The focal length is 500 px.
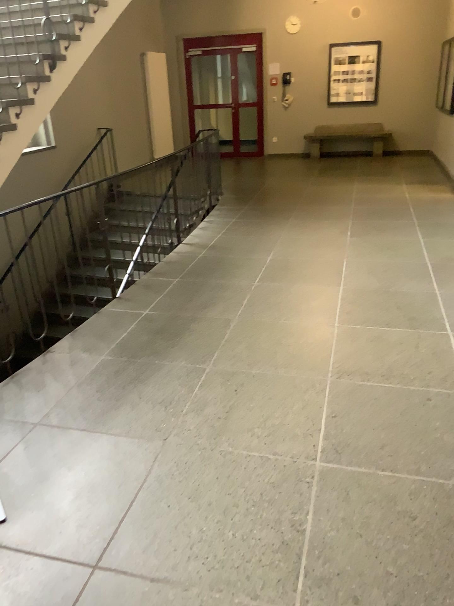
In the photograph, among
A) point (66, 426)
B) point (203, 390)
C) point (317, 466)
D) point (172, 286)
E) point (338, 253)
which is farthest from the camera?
point (338, 253)

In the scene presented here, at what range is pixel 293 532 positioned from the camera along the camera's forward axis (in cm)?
181

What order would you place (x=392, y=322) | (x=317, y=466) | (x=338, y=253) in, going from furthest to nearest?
(x=338, y=253) → (x=392, y=322) → (x=317, y=466)

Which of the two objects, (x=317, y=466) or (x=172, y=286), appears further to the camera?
(x=172, y=286)

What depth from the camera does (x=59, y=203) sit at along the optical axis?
334 centimetres

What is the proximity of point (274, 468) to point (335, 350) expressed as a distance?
3.60 feet

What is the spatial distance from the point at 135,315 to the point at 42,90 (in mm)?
2059

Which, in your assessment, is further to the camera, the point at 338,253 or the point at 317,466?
the point at 338,253

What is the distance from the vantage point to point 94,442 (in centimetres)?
234

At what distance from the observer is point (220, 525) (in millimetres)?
1859

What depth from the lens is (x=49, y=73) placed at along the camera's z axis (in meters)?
4.17

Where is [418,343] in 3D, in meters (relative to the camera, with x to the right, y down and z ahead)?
(1.18, 0.29, 3.08)

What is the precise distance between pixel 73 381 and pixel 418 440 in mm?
1833

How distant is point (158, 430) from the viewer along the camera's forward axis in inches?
94.9

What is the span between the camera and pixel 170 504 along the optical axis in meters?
1.97

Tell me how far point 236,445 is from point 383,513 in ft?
2.26

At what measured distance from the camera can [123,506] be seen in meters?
1.97

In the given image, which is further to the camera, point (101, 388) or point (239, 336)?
point (239, 336)

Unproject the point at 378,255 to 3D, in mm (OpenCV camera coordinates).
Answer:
(1411, -377, 4641)

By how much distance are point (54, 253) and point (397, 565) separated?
2699 mm

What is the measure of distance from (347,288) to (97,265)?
1.94 meters

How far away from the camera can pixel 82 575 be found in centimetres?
169

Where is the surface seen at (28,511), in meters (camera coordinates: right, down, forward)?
(-0.78, 0.84, 1.97)
